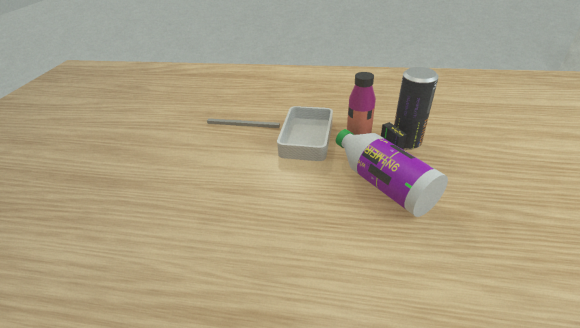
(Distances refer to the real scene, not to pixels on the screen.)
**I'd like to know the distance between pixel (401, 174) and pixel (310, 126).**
10 inches

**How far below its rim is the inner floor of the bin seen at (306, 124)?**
1 inch

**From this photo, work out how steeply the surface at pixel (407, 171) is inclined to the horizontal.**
26°

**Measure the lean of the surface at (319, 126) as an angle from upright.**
90°

